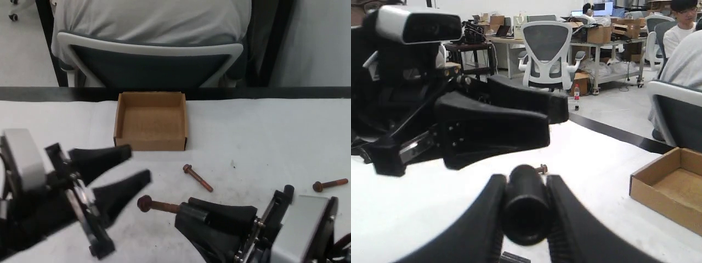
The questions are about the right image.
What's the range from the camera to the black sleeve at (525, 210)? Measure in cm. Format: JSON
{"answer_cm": 9.3}

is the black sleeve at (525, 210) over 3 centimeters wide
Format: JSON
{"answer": false}

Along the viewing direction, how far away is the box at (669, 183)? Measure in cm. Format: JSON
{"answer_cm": 46.8}

